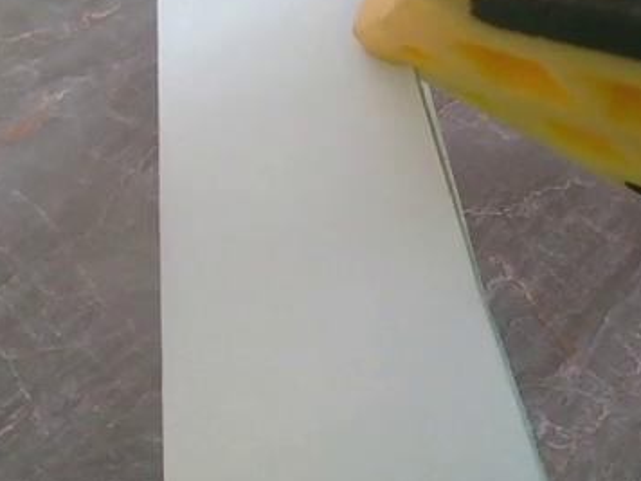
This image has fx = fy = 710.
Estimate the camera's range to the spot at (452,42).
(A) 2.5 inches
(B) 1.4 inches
(A) 2.5 inches
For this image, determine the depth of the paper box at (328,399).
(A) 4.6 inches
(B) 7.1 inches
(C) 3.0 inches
(C) 3.0 inches
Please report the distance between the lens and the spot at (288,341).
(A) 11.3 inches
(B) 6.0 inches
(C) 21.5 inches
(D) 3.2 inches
(D) 3.2 inches
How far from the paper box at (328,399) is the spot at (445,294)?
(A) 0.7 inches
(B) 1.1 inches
(A) 0.7 inches
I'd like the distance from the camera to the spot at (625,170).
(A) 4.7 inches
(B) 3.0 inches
(B) 3.0 inches
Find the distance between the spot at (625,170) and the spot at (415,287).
1.0 inches
